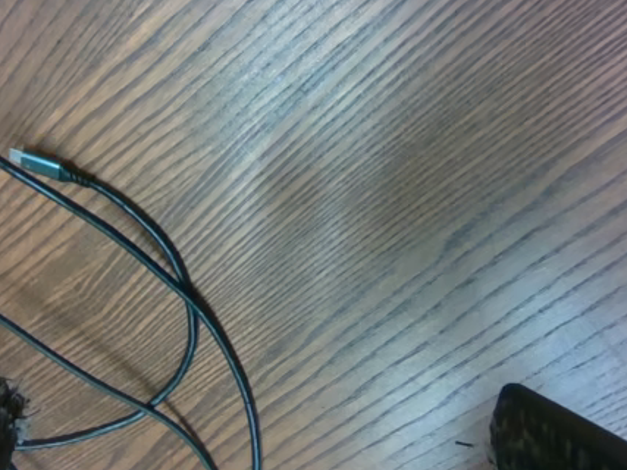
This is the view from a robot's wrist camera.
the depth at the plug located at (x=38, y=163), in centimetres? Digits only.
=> 22.7
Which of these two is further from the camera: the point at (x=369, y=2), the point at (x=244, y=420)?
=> point at (x=244, y=420)
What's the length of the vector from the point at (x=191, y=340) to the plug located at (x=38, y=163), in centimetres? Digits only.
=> 11.9
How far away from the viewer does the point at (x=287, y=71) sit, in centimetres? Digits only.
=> 20.6
